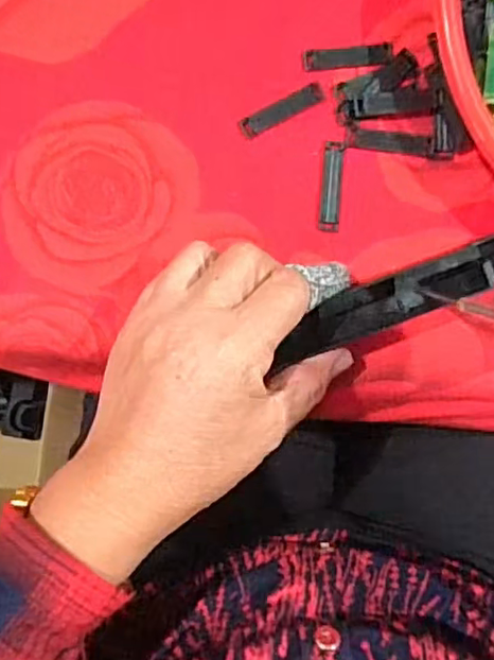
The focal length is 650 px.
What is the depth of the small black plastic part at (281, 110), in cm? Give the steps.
Endpoints: (241, 131), (322, 90)
True size ≈ 4.6 cm
Size in pixels = √((322 - 241)² + (131 - 90)²) = 91 px
Depth = focal length · true size / size in pixels = 650 · 4.6 / 91 = 32.9 cm
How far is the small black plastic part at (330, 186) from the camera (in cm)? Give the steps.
Endpoints: (334, 142), (327, 231)
True size ≈ 4.6 cm
Size in pixels = √((334 - 327)² + (231 - 142)²) = 89 px
Depth = focal length · true size / size in pixels = 650 · 4.6 / 89 = 33.6 cm
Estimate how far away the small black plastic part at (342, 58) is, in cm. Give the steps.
Endpoints: (303, 61), (393, 53)
True size ≈ 4.6 cm
Size in pixels = √((393 - 303)² + (61 - 53)²) = 90 px
Depth = focal length · true size / size in pixels = 650 · 4.6 / 90 = 33.2 cm
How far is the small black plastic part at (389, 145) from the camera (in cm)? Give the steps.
Endpoints: (347, 136), (431, 147)
True size ≈ 4.4 cm
Size in pixels = √((431 - 347)² + (147 - 136)²) = 85 px
Depth = focal length · true size / size in pixels = 650 · 4.4 / 85 = 33.6 cm
